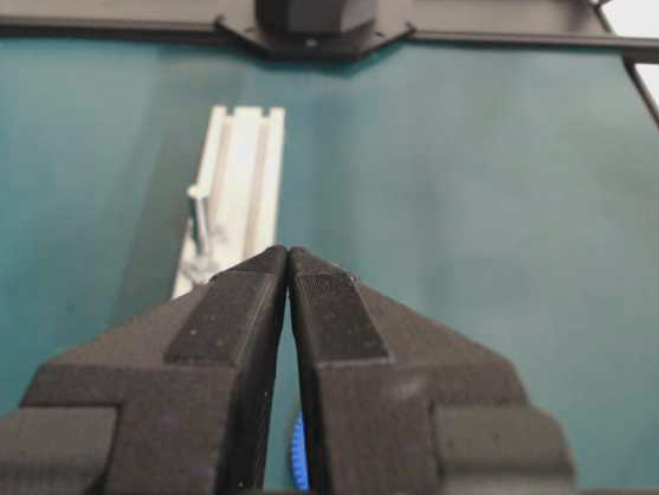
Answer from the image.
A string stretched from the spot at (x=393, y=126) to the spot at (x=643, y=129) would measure 20.5 cm.
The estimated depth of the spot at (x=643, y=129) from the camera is 61.6 cm.
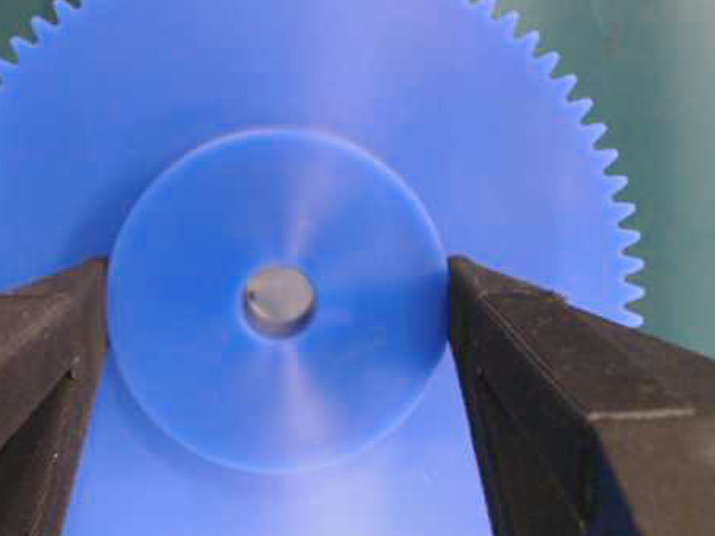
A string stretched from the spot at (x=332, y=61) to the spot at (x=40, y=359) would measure 6.9 cm.
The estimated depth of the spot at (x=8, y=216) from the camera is 15.6 cm.
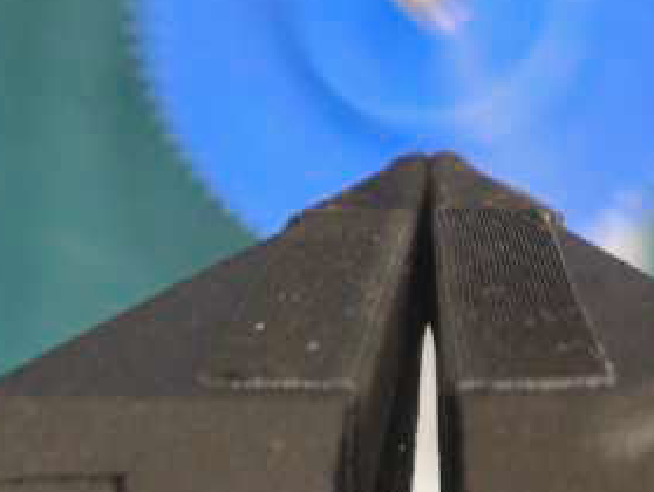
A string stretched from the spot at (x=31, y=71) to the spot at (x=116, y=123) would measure 2.0 cm.
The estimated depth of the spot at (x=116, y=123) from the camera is 30.2 cm.
